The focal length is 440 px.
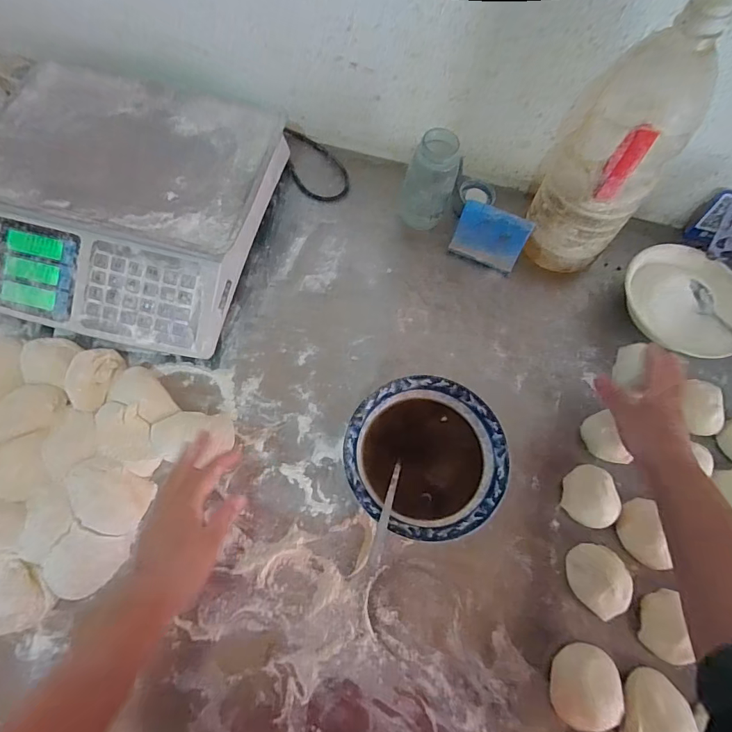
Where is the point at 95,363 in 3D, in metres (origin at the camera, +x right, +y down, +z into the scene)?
(-0.317, -0.003, 0.511)

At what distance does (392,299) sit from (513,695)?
466 mm

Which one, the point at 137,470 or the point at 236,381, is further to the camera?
the point at 236,381

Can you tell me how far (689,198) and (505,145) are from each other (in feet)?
0.92

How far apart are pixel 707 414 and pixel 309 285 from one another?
53.6cm

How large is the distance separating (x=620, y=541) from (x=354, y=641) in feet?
1.05

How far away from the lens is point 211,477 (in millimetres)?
402

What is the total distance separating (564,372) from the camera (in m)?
0.58

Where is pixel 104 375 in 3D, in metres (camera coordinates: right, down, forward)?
(-0.306, 0.010, 0.511)

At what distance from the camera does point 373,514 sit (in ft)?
1.47

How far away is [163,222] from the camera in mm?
511

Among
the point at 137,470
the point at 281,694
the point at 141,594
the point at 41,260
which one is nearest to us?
the point at 141,594

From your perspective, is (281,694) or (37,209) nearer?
(281,694)

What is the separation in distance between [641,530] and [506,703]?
8.95 inches

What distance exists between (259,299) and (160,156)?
21.6cm

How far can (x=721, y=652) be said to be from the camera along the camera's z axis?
288 millimetres

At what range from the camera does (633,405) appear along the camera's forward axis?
43.0cm

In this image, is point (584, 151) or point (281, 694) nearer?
point (281, 694)

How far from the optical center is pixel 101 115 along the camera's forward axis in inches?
22.19

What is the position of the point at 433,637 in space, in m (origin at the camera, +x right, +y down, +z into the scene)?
(0.070, 0.281, 0.457)

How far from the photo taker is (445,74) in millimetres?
564

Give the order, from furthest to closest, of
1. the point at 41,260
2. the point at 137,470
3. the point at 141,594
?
the point at 41,260
the point at 137,470
the point at 141,594

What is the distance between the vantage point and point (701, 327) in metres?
0.56
